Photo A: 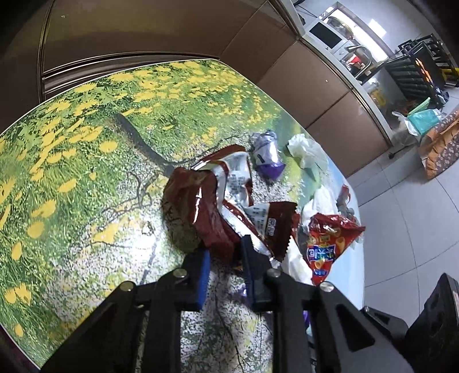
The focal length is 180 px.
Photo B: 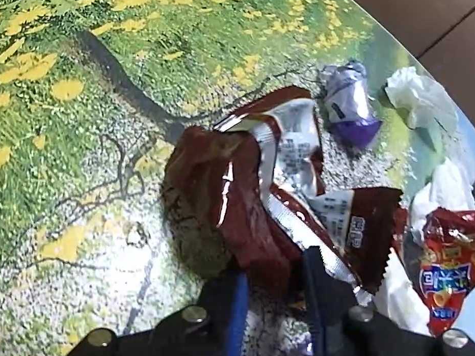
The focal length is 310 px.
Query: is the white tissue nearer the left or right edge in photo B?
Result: Right
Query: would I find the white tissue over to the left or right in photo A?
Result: Right
